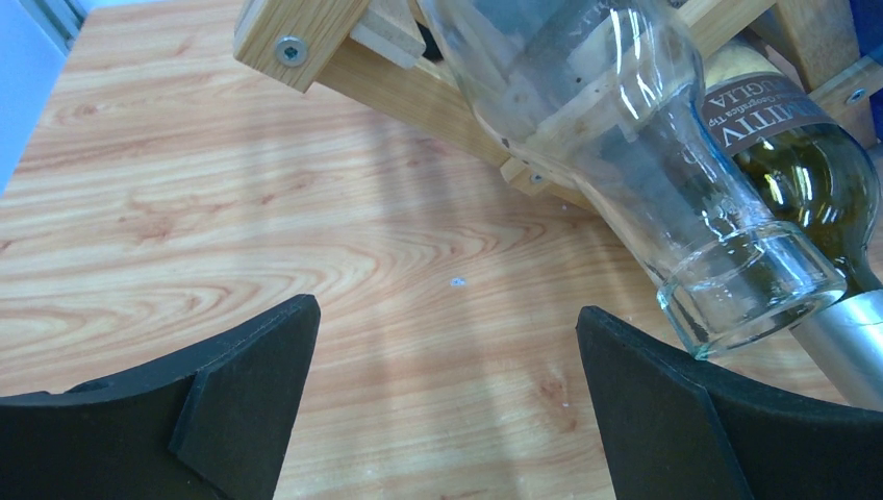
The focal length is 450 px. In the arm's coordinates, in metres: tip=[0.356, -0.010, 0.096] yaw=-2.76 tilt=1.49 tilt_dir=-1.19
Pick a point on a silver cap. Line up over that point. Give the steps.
Silver cap: at (838, 335)
Where the gripper would land: (458, 393)
Gap right in the image: about 0.122 m
Gap up in the image: about -0.009 m (measured parallel to the ground, though from here the point appears above the landing spot)
Image right, in the arm's axes = (cos(yaw), sin(yaw)) = (cos(-2.76), sin(-2.76)) = (-0.928, -0.372)
Image up, in the arm's axes = (-sin(yaw), cos(yaw)) = (0.372, -0.928)
Move = gap right * image right + gap up * image up = 0.122 * (-0.928, -0.372) + (-0.009) * (0.372, -0.928) = (-0.117, -0.037) m
New position = tip + move = (0.356, -0.010) + (-0.117, -0.037) = (0.239, -0.047) m
Distance to move = sqrt((-0.117)^2 + (-0.037)^2) = 0.123 m
Already lined up (within 0.02 m)? 0.123 >= 0.02, so no
